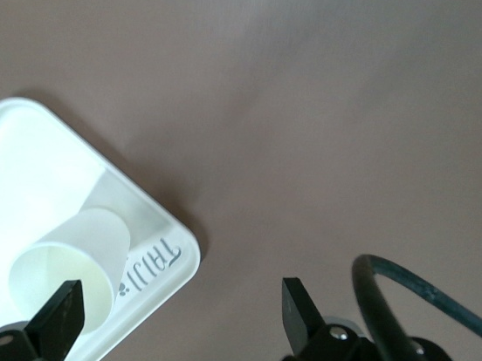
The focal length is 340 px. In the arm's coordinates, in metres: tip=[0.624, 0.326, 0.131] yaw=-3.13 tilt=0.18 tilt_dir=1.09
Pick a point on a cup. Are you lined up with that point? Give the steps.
Cup: pixel (86, 248)
Where the gripper would land: (203, 188)
Error right in the image ~ -0.072 m
Error up in the image ~ -0.016 m
Image right, in the arm's axes = (cos(yaw), sin(yaw)) = (cos(-3.13), sin(-3.13)) = (-1.000, -0.012)
Image up, in the arm's axes = (-sin(yaw), cos(yaw)) = (0.012, -1.000)
Move = error right * image right + error up * image up = -0.072 * (-1.000, -0.012) + (-0.016) * (0.012, -1.000) = (0.072, 0.017) m
Goal = tip + move = (0.624, 0.326) + (0.072, 0.017) = (0.696, 0.343) m
Length of the move = sqrt(0.072**2 + 0.017**2) = 0.074 m
Lined up (within 0.02 m)? 0.074 >= 0.02, so no
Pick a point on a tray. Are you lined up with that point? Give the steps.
Tray: pixel (24, 173)
Where the gripper would land: (203, 188)
Error right in the image ~ -0.156 m
Error up in the image ~ 0.013 m
Image right, in the arm's axes = (cos(yaw), sin(yaw)) = (cos(-3.13), sin(-3.13)) = (-1.000, -0.012)
Image up, in the arm's axes = (-sin(yaw), cos(yaw)) = (0.012, -1.000)
Move = error right * image right + error up * image up = -0.156 * (-1.000, -0.012) + 0.013 * (0.012, -1.000) = (0.156, -0.011) m
Goal = tip + move = (0.624, 0.326) + (0.156, -0.011) = (0.780, 0.315) m
Length of the move = sqrt(0.156**2 + (-0.011)**2) = 0.156 m
Lined up (within 0.02 m)? 0.156 >= 0.02, so no
